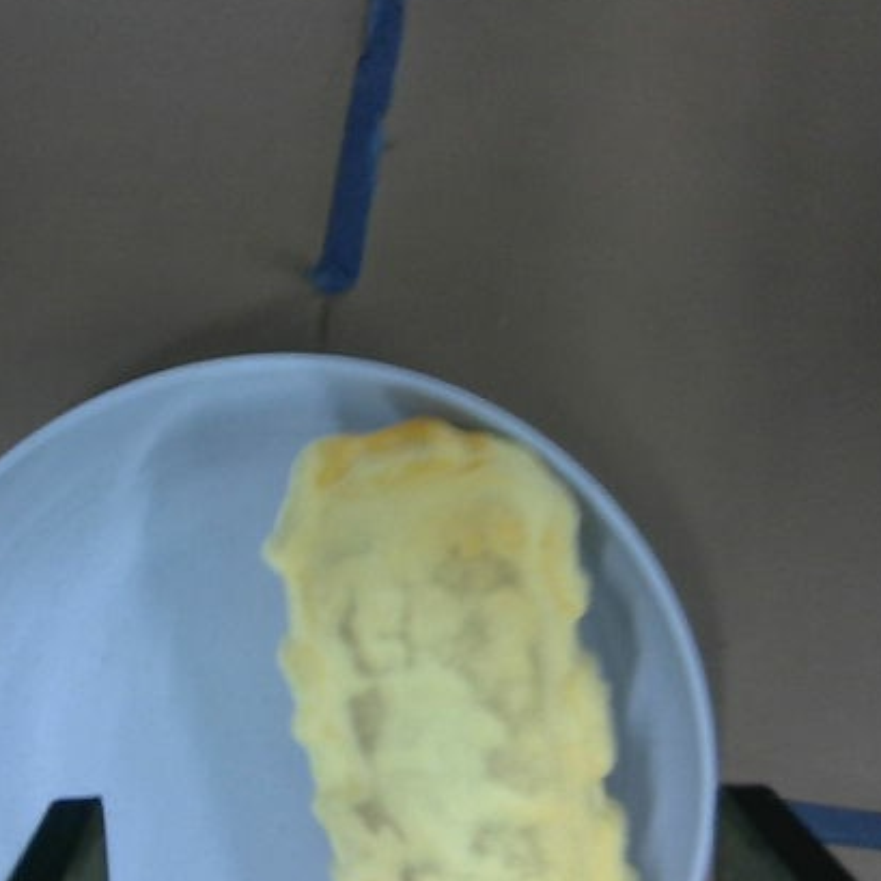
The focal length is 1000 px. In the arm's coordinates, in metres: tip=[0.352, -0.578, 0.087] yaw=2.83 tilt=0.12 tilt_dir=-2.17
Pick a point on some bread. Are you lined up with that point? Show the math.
Bread: pixel (451, 724)
Where the gripper would land: (382, 739)
Gap right in the picture ≈ 0.014 m
Gap up in the picture ≈ 0.003 m
Picture right, in the arm's axes = (cos(yaw), sin(yaw)) = (cos(2.83), sin(2.83)) = (-0.952, 0.307)
Picture up, in the arm's axes = (-sin(yaw), cos(yaw)) = (-0.307, -0.952)
Move = gap right × picture right + gap up × picture up = 0.014 × (-0.952, 0.307) + 0.003 × (-0.307, -0.952) = (-0.014, 0.001) m
Target = tip + move = (0.352, -0.578) + (-0.014, 0.001) = (0.338, -0.577) m
Length of the move = √((-0.014)² + 0.001²) = 0.014 m
Lined up (within 0.02 m)? 0.014 < 0.02, so yes
